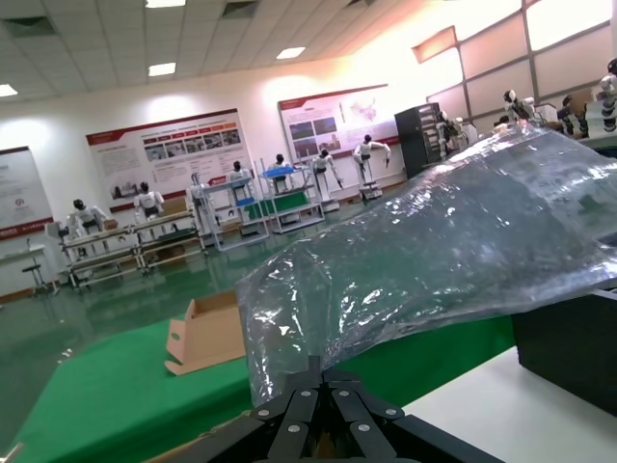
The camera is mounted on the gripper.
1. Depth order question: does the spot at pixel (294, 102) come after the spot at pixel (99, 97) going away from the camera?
Yes.
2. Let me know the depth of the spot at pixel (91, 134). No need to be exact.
7.3 m.
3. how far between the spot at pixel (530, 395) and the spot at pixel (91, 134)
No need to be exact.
8.4 m.
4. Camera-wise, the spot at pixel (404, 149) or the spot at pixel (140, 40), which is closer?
The spot at pixel (140, 40).
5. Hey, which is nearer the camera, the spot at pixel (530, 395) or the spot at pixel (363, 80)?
The spot at pixel (530, 395).
